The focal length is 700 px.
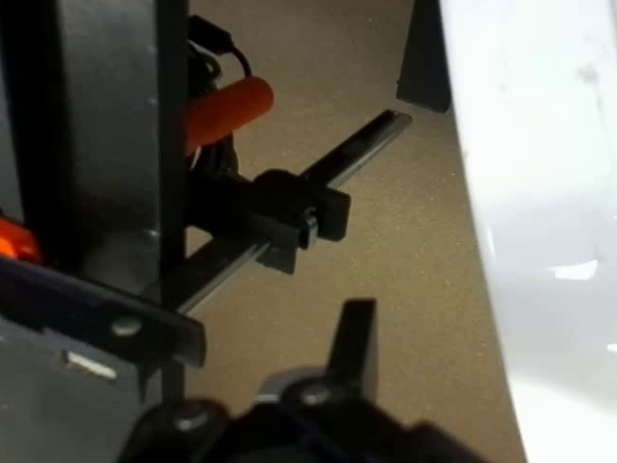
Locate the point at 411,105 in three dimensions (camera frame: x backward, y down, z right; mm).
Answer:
(-904, -165, 135)

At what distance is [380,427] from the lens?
101 mm

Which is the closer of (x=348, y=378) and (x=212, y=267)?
(x=348, y=378)

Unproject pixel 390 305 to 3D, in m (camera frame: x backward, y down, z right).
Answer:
(-1.062, 0.113, 0.127)

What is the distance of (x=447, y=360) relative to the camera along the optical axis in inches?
41.71

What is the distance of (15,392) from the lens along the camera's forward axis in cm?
32.3

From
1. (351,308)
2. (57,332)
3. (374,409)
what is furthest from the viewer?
(57,332)

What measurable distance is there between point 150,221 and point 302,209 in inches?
2.45

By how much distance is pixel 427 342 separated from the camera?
106.0 centimetres

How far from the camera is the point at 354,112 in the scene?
95.8 cm

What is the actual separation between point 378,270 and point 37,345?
33.45 inches

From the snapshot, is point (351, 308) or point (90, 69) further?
point (90, 69)

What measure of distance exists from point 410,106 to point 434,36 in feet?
0.359

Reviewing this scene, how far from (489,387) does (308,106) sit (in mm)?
502

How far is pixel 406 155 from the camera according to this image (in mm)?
943

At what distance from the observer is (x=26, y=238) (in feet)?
0.794

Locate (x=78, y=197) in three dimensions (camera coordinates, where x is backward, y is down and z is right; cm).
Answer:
(-24.5, -1.1, -7.3)

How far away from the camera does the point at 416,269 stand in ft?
3.333

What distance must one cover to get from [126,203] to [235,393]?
110.6 cm

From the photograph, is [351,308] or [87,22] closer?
[351,308]

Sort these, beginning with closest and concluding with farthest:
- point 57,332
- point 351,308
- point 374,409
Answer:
point 374,409
point 351,308
point 57,332

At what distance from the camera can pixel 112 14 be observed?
0.673 feet

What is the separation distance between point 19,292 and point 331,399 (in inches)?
5.60
